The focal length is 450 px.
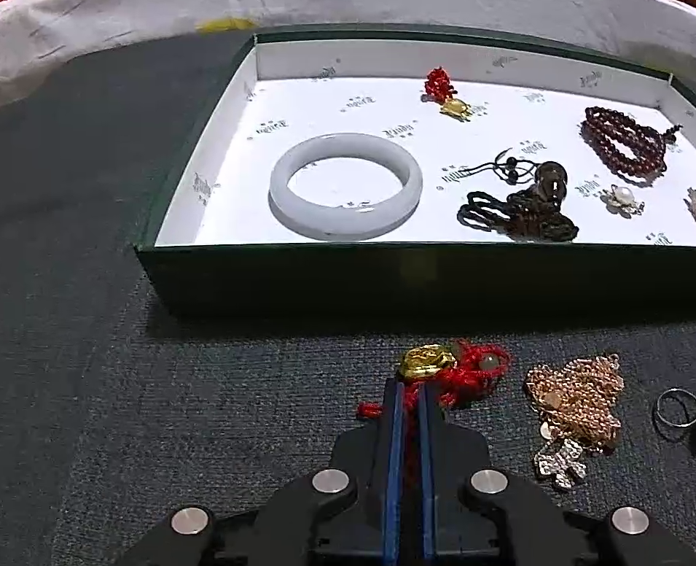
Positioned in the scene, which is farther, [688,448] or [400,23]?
[400,23]

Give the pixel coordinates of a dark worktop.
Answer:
(11, 323)

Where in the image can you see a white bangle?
(346, 184)

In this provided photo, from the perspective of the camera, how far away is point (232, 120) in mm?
234

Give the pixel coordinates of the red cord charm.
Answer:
(455, 370)

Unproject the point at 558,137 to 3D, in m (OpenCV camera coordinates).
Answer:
(0.125, -0.089, 0.239)

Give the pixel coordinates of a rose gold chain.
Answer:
(576,403)

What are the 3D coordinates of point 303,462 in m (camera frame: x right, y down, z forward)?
(-0.014, 0.051, 0.123)

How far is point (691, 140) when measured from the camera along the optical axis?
250 mm

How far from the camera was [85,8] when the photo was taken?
1.468 feet

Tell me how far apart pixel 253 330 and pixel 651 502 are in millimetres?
145

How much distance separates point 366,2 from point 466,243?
0.442 metres

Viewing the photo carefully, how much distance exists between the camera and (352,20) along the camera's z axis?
0.455 metres

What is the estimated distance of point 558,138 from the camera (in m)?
0.239

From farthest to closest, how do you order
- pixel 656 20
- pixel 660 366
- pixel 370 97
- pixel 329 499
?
pixel 656 20, pixel 370 97, pixel 660 366, pixel 329 499

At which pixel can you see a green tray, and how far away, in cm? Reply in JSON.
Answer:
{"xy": [485, 279], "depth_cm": 14.0}

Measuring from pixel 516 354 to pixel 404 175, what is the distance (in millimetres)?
99

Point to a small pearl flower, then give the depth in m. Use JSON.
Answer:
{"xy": [623, 199], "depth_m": 0.193}

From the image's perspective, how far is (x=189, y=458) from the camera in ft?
0.403

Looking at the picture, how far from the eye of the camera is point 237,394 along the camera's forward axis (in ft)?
0.450

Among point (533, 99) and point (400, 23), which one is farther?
point (400, 23)

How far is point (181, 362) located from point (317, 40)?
0.750ft

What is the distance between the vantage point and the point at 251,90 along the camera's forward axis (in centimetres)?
27.3
